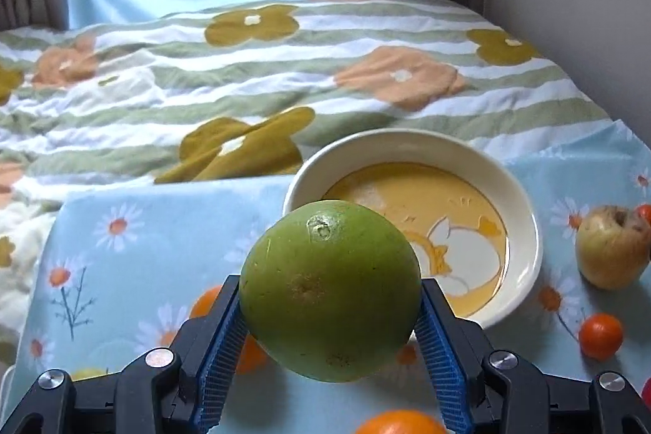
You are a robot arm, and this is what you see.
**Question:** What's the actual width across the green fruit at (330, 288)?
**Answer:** 5.0 centimetres.

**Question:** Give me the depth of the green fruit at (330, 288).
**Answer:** 9.3 centimetres.

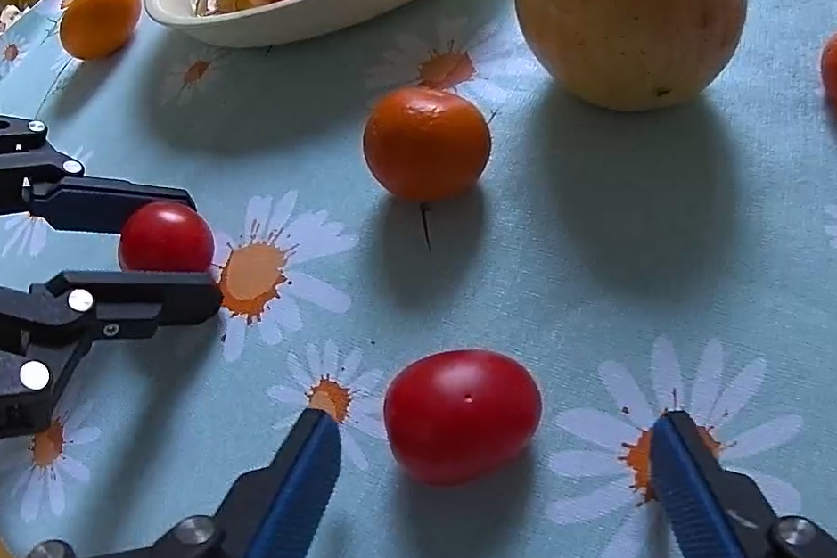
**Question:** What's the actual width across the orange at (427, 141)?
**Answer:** 3.5 centimetres.

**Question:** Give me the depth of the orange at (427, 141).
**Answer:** 14.0 centimetres.

